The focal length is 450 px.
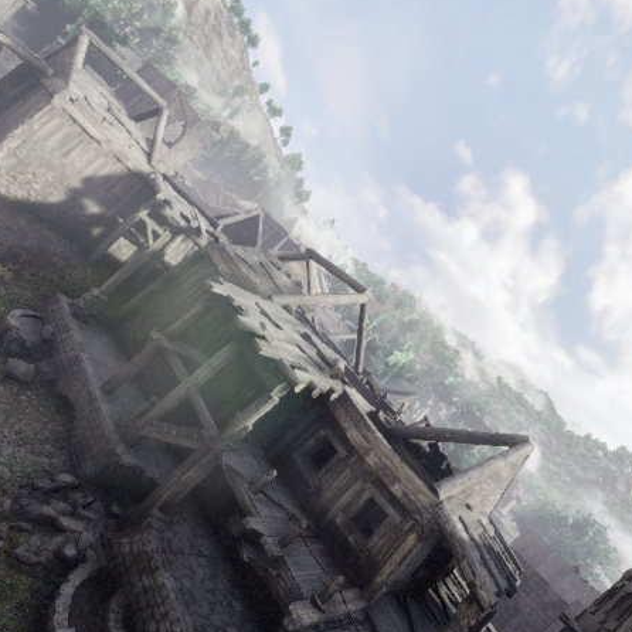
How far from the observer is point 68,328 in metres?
17.3

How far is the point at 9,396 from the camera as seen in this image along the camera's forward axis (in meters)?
14.3

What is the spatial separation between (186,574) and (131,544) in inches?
59.3

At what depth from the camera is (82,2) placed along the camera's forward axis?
138ft

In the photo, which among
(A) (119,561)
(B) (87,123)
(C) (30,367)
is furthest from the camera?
(B) (87,123)

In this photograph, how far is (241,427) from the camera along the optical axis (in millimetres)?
12405

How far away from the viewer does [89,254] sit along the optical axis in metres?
23.7

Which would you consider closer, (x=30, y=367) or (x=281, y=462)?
(x=281, y=462)

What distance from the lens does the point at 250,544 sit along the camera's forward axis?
1025 cm

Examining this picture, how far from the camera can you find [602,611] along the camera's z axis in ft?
42.7

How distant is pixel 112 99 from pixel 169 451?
61.0ft

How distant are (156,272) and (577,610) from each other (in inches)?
1234

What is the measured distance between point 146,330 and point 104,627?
37.5 ft

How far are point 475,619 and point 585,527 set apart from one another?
67.9 metres

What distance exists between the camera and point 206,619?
1043cm

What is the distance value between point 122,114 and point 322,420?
65.7 ft

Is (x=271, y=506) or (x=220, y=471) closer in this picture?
(x=271, y=506)

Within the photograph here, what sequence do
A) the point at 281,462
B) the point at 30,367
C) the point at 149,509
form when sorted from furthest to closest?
the point at 30,367, the point at 281,462, the point at 149,509

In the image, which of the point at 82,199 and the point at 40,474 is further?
the point at 82,199

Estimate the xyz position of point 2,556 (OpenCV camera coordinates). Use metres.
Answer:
(-6.64, 5.16, 10.20)

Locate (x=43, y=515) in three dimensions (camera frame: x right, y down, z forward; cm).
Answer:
(-631, 468, 1110)

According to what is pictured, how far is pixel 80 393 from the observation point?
592 inches

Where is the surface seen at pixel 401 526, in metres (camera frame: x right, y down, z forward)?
(2.26, 5.47, 11.42)
